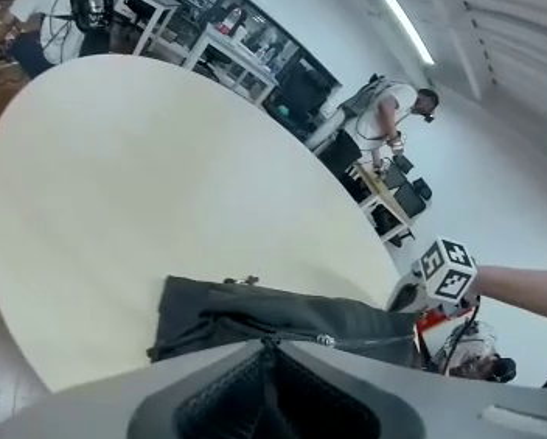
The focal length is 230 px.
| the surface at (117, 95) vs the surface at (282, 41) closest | The surface at (117, 95) |
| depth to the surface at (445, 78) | 11.0 ft |
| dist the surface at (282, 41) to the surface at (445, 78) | 9.9 ft |
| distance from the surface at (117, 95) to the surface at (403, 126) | 15.3 ft |
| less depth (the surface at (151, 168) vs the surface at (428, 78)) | The surface at (151, 168) |
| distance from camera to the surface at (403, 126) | 12.7 ft |
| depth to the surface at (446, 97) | 10.9 ft |
